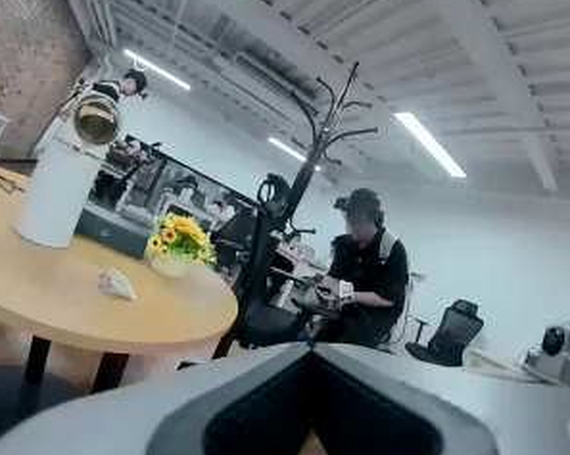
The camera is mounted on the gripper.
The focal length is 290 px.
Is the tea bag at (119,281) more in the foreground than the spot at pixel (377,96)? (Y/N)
Y.
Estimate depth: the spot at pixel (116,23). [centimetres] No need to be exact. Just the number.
380
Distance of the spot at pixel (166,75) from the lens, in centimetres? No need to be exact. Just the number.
409
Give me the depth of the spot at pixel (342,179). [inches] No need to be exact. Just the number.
191
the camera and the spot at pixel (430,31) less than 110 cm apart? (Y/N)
N.
